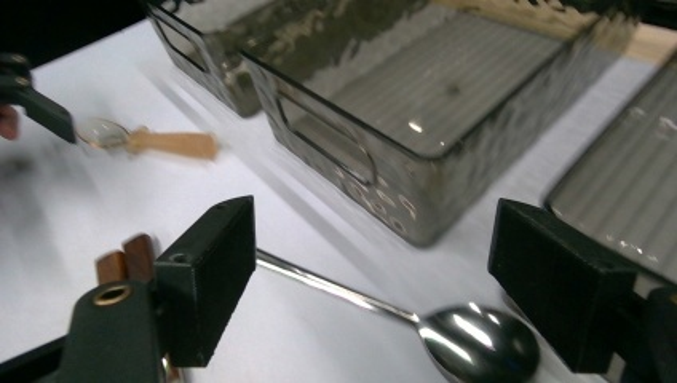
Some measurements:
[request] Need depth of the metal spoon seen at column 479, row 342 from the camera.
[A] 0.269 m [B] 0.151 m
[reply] [B] 0.151 m
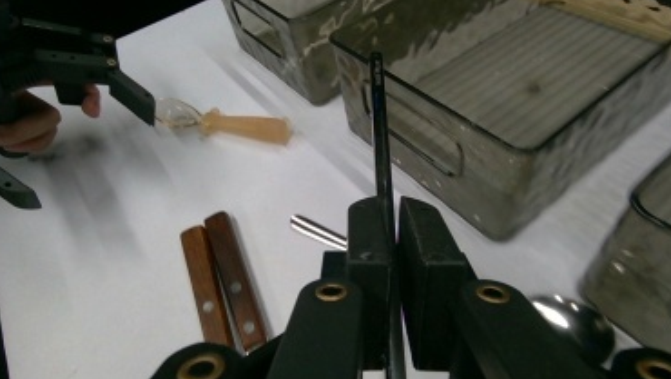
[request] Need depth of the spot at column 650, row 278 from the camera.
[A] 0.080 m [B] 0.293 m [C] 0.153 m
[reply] [C] 0.153 m
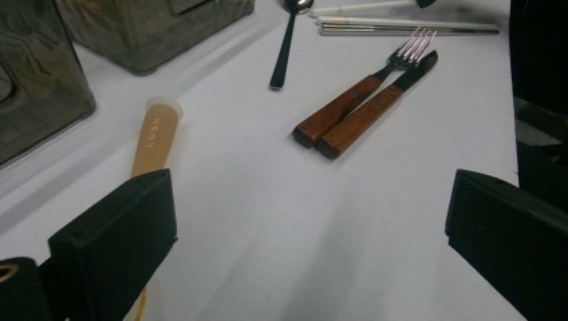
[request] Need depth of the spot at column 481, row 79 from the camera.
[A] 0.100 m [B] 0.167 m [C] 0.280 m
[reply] [C] 0.280 m
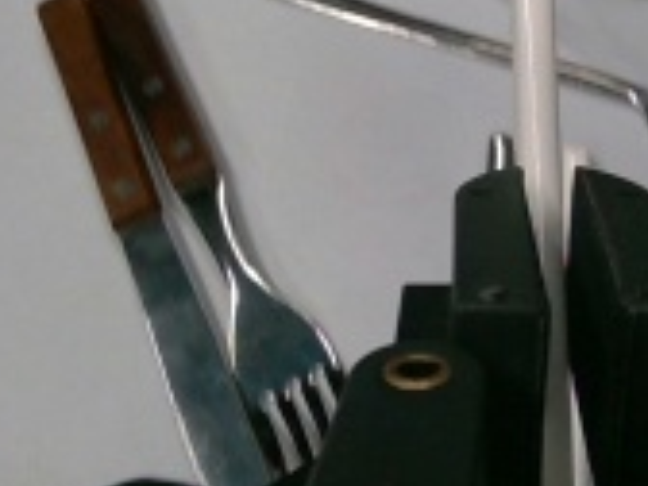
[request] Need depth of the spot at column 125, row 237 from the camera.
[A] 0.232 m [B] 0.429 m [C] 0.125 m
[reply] [A] 0.232 m
